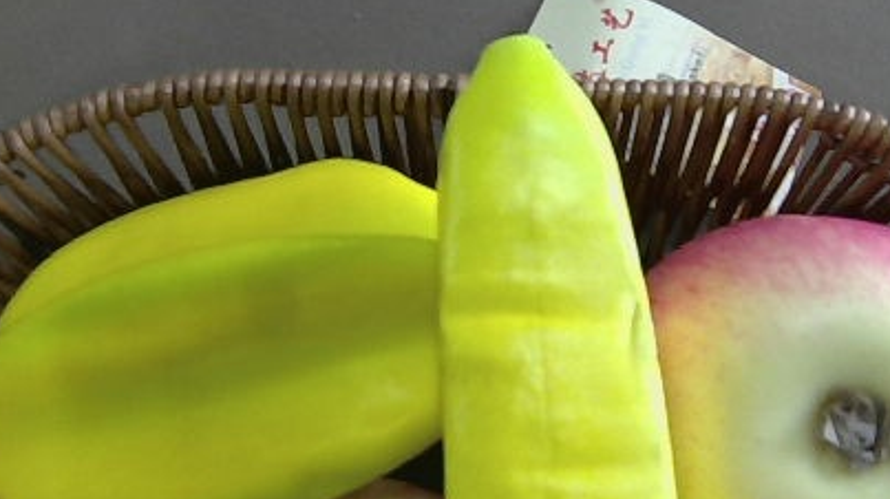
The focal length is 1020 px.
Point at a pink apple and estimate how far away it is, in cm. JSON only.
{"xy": [860, 400], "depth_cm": 16.5}
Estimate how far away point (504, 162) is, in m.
0.163
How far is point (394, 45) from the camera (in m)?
0.258
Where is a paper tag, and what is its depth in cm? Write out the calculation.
Location: (606, 32)
Opposite edges: (536, 22), (783, 71)
Size in pixels = √((783 - 536)² + (71 - 22)²) = 252 px
Actual size ≈ 6.2 cm
Depth = focal length × actual size / size in pixels = 1020 × 6.2 / 252 = 25.1 cm
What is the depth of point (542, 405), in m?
0.148
